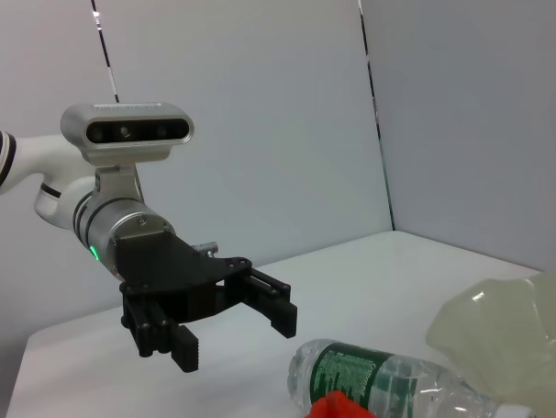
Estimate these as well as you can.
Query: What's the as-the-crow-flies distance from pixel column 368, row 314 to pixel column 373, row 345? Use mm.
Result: Close to 79mm.
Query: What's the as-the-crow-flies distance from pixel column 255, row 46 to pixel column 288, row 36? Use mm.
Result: Close to 56mm.
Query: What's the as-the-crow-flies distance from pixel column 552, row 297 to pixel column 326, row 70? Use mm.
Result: Close to 523mm.
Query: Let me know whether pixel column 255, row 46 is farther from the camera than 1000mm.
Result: No
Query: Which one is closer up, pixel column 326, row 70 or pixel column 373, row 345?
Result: Pixel column 373, row 345 is closer to the camera.
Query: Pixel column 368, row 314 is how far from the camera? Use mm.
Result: I'd estimate 628mm.
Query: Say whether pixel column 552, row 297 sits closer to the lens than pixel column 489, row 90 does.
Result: Yes
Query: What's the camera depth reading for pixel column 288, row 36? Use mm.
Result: Close to 858mm.
